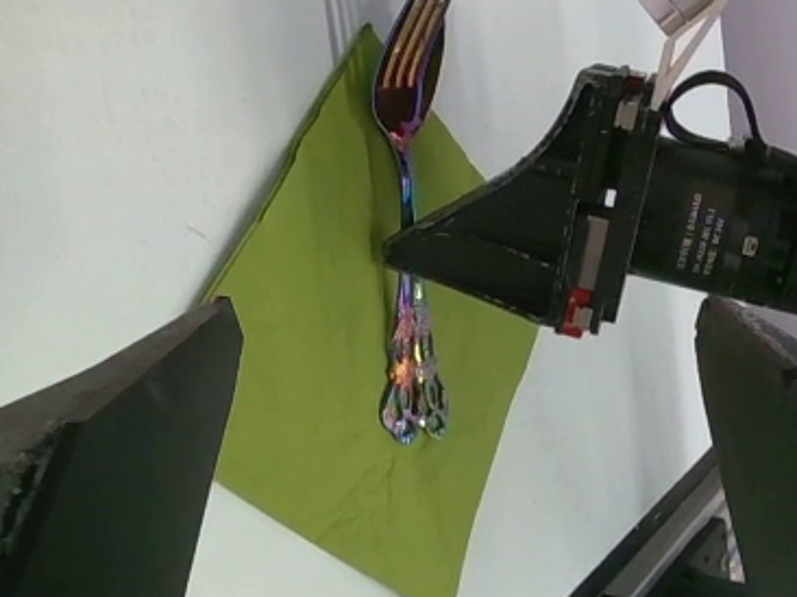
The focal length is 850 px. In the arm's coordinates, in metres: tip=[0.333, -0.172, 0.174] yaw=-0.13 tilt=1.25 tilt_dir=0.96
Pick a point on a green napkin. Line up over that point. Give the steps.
Green napkin: pixel (390, 506)
Where the gripper would land: (6, 319)
Gap right in the picture ≈ 0.173 m
Gap up in the picture ≈ -0.084 m
Picture right, in the arm's axes = (cos(yaw), sin(yaw)) = (cos(-0.13), sin(-0.13)) = (0.992, -0.130)
Picture up, in the arm's axes = (-sin(yaw), cos(yaw)) = (0.130, 0.992)
Move = gap right × picture right + gap up × picture up = 0.173 × (0.992, -0.130) + (-0.084) × (0.130, 0.992) = (0.161, -0.106) m
Target = tip + move = (0.333, -0.172) + (0.161, -0.106) = (0.494, -0.278) m
Length of the move = √(0.161² + (-0.106)²) = 0.193 m
Lined up to begin with (within 0.02 m)? 0.193 ≥ 0.02, so no
